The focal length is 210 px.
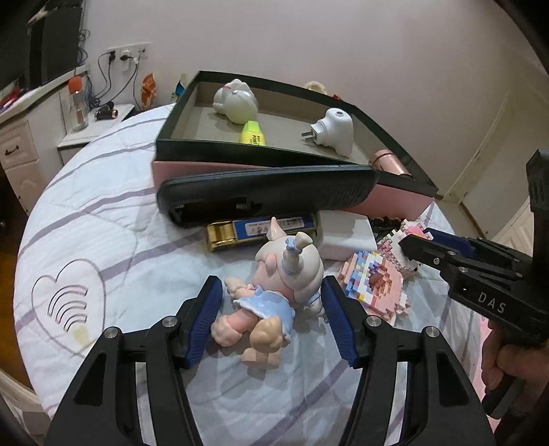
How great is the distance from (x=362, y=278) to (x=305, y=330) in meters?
0.050

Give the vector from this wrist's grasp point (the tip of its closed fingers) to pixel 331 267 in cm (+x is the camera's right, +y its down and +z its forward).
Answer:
(4.6, -0.4, 1.8)

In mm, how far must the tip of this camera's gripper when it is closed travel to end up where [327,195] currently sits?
68

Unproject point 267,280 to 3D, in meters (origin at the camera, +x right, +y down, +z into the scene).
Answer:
(-0.001, 0.028, 0.105)

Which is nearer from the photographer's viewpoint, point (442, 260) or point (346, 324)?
point (346, 324)

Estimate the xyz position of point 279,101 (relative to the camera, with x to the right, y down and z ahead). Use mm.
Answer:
(16, -199, 298)

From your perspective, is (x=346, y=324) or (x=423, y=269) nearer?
(x=346, y=324)

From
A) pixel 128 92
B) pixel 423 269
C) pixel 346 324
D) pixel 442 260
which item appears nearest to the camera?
pixel 346 324

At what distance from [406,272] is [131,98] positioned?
1266mm

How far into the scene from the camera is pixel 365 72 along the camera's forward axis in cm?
93.0

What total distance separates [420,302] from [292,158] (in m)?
0.167

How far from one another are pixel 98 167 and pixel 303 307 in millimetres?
210

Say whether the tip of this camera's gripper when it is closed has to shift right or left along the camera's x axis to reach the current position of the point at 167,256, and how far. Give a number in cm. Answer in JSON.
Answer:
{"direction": "left", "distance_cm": 6.2}

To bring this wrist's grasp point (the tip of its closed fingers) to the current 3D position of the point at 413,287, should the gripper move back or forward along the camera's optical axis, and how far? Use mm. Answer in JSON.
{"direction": "forward", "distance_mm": 25}

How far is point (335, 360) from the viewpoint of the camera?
0.104 m

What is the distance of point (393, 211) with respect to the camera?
0.628ft

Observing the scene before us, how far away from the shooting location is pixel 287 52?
0.810m

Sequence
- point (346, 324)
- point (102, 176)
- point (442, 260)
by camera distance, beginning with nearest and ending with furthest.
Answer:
point (346, 324)
point (442, 260)
point (102, 176)

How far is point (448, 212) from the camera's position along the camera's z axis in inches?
83.45

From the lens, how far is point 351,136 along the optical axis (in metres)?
0.245

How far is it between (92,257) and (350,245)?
17.8 cm

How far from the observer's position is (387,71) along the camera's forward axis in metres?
0.920

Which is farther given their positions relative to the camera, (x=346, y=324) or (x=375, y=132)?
(x=375, y=132)

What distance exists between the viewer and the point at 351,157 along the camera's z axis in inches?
10.96

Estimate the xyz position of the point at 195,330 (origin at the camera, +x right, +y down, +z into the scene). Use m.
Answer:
(-0.029, 0.041, 0.072)

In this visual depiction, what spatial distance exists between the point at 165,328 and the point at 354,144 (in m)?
0.357

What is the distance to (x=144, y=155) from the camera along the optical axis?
17.3 cm
